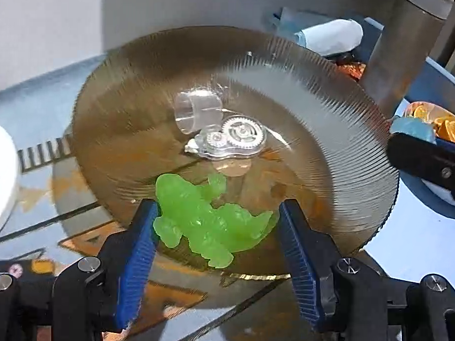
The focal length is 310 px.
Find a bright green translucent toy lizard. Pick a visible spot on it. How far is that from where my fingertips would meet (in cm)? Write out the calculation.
Where the fingertips would meet: at (216, 207), depth ≈ 13.1 cm
Bright green translucent toy lizard: at (221, 231), depth ≈ 11.2 cm
Forward = object depth − fingertip depth = 11.2 − 13.1 = -1.9 cm
Right of the fingertips ≈ 0.2 cm
Down from the fingertips ≈ 0.5 cm
Total distance = √(forward² + right² + down²) = √((-1.9)² + 0.2² + 0.5²) = 2.0 cm
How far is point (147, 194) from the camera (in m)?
0.24
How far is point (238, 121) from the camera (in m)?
0.31
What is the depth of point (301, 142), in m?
0.32
